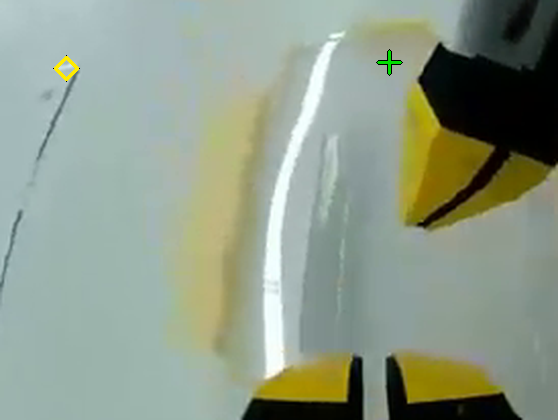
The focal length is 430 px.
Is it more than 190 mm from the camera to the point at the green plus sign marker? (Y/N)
Y.

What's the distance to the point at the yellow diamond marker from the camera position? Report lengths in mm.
About 444 mm from the camera.

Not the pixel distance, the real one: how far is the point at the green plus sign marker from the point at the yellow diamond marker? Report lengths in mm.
Just about 375 mm.

